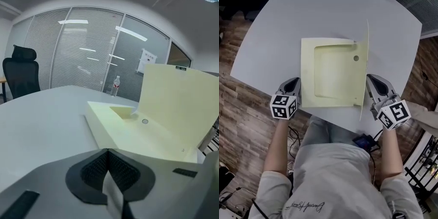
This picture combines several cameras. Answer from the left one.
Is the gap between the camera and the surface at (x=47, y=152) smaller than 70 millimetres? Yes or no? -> No.
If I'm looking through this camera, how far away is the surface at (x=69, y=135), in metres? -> Close to 0.162 metres.
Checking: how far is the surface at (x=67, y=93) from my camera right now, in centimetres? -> Maybe 45.8 centimetres.
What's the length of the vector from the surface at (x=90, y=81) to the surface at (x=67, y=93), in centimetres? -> Close to 89.8 centimetres.
